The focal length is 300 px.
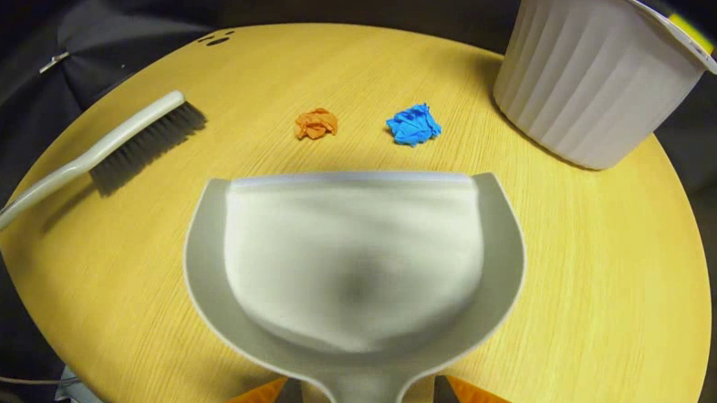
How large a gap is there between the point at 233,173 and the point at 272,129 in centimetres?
5.3

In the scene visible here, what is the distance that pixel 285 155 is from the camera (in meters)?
0.21

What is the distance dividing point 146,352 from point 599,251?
0.35 m

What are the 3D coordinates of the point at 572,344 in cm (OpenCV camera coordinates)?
(14.1, 9.6, 13.0)

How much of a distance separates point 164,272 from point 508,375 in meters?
0.24

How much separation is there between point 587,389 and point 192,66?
569 millimetres

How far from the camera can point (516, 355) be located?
13.1 centimetres

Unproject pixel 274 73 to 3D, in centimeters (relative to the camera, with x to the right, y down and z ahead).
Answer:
(-8.7, -15.7, 27.3)

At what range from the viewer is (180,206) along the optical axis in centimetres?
19.3

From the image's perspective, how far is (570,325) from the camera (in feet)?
0.45

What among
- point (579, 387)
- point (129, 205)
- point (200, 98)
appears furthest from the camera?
point (200, 98)

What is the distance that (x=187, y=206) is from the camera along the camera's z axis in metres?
0.19

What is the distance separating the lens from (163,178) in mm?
209

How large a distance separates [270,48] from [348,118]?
0.19 m

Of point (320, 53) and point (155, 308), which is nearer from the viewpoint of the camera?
point (155, 308)

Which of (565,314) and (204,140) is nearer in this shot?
(565,314)

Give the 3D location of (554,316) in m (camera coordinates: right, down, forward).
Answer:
(0.127, 0.077, 0.143)

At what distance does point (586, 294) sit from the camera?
0.15m

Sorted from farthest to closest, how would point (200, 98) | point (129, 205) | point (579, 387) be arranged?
point (200, 98) > point (129, 205) > point (579, 387)

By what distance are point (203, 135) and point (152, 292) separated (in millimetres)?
154

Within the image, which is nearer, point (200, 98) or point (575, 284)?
point (575, 284)

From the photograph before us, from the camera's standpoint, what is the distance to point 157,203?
0.643 feet

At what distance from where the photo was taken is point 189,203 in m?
0.19
